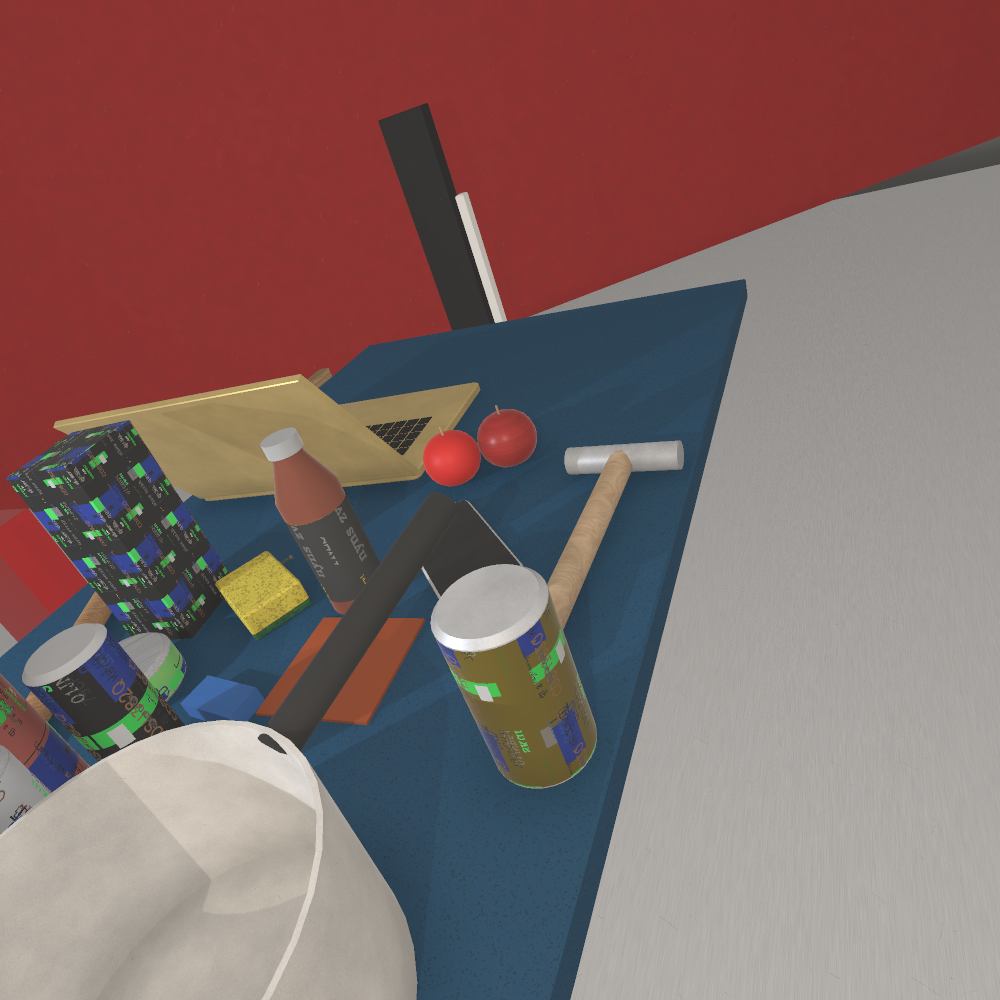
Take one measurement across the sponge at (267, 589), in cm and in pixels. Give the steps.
Actual size: about 5.8 cm
Endpoints: (235, 612), (291, 574)
Apparent size = sqrt((291 - 235)^2 + (612 - 574)^2) = 68 px
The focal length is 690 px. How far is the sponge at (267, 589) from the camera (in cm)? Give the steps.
Depth = focal length * actual size / apparent size = 690 * 5.8 / 68 = 58.9 cm
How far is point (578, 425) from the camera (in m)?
0.774
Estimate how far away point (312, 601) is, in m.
0.640
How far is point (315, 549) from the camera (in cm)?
56.7
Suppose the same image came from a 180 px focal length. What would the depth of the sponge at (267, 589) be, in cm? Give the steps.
Depth = focal length * actual size / apparent size = 180 * 5.8 / 68 = 15.4 cm
